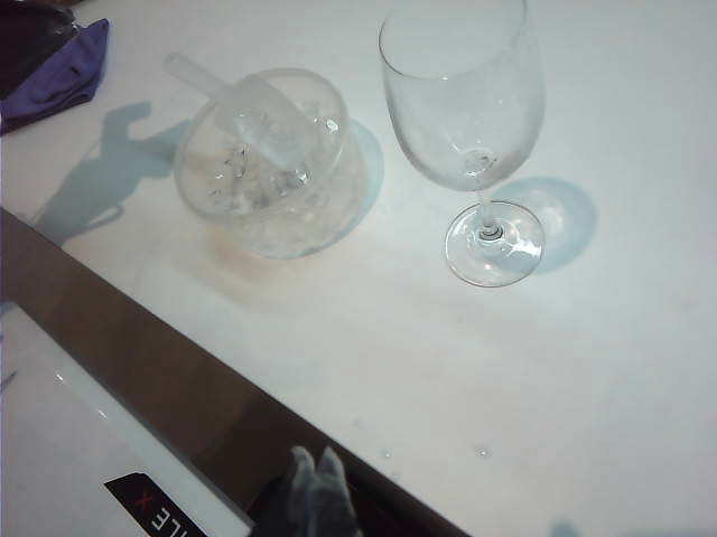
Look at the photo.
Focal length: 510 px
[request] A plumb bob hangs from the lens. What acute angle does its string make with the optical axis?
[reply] 33°.
